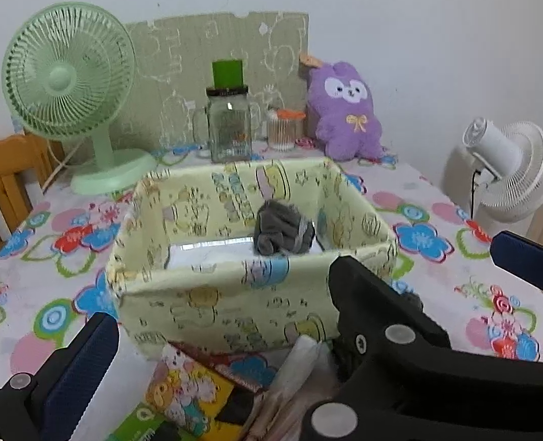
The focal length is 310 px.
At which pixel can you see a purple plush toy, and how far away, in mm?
(346, 109), 555 mm

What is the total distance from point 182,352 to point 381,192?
15.43 inches

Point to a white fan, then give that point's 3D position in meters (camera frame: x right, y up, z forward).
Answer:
[511,170], at (0.621, 0.128, 0.622)

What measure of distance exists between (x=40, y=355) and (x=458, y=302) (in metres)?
0.417

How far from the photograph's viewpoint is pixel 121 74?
1.227ft

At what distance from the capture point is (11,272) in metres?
0.302

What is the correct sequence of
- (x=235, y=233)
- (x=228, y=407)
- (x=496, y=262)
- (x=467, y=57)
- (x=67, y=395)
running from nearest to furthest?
(x=67, y=395) < (x=496, y=262) < (x=228, y=407) < (x=235, y=233) < (x=467, y=57)

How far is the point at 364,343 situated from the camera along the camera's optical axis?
0.238 ft

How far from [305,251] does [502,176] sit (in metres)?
0.674

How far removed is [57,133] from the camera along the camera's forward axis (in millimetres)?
384

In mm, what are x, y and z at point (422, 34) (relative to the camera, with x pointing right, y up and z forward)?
(381, 455, 608)

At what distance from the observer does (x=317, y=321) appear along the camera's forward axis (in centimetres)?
22.4

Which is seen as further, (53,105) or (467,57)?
(467,57)

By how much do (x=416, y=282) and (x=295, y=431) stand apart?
209 millimetres

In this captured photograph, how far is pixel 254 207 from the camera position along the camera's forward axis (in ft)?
1.078

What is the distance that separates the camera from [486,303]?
0.890 feet

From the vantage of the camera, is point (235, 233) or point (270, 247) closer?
point (270, 247)

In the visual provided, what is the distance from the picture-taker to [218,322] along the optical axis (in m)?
0.205

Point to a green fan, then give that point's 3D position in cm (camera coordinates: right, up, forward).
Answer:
(69, 94), at (-27.6, 17.9, 34.4)

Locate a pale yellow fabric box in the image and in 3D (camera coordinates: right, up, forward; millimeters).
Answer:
(222, 308), at (-32, -57, 197)

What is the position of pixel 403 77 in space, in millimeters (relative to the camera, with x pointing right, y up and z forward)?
(328, 347, 663)
